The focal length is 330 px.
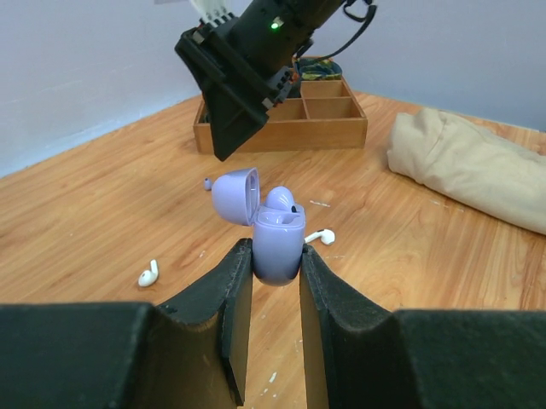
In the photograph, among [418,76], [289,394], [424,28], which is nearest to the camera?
[289,394]

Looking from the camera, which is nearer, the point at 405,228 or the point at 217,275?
the point at 217,275

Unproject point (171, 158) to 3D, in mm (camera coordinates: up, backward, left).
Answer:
(77, -515, 165)

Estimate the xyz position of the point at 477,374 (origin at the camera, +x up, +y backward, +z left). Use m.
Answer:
(-0.015, -0.030, -0.018)

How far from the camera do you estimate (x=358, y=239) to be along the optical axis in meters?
0.37

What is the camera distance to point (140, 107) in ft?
2.15

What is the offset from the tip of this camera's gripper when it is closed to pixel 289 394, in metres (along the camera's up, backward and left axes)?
(-0.120, -0.095, -0.009)

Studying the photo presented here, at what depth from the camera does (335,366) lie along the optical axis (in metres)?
0.06

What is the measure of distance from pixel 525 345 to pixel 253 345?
0.878 feet

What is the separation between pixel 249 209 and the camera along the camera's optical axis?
0.429ft

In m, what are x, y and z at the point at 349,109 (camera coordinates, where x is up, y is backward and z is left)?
(0.169, -0.572, -0.122)

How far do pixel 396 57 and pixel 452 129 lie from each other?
14.00 inches

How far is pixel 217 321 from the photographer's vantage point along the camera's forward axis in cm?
6.5

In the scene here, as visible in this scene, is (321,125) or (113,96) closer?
(321,125)

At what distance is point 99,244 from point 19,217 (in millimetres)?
132

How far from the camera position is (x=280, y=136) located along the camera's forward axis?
0.51 meters

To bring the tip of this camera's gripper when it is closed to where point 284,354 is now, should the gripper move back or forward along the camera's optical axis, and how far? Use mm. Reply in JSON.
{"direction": "forward", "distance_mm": 120}

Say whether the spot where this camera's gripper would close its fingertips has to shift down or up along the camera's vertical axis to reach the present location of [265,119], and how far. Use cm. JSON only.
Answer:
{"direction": "up", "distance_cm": 10.0}

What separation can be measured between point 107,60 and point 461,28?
64.5 cm

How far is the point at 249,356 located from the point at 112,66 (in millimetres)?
556

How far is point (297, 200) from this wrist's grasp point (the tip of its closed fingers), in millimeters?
277

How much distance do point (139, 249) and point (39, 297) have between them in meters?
0.10

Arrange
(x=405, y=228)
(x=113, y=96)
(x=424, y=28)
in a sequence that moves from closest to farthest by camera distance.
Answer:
(x=405, y=228), (x=113, y=96), (x=424, y=28)

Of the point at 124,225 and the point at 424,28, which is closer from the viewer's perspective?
the point at 124,225

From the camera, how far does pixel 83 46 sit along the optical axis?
534 millimetres

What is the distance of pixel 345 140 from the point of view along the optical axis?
1.687ft

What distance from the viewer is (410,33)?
0.67m
